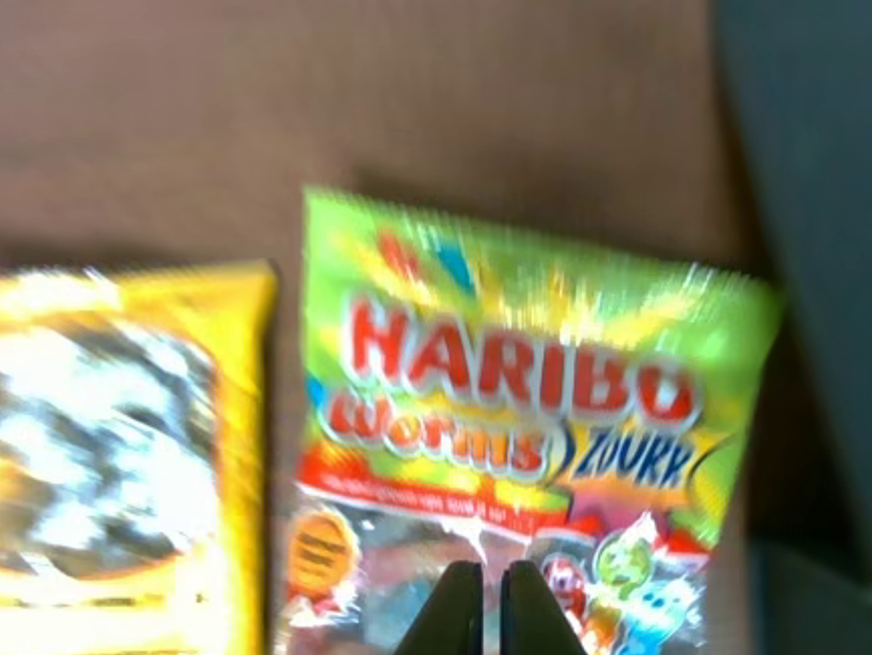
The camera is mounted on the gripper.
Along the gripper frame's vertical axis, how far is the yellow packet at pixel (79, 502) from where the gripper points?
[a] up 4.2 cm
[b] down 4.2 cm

[b] down 4.2 cm

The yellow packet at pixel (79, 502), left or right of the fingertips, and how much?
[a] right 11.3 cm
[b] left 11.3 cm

[b] left 11.3 cm

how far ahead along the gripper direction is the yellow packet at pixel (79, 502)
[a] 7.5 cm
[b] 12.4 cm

[a] 7.5 cm

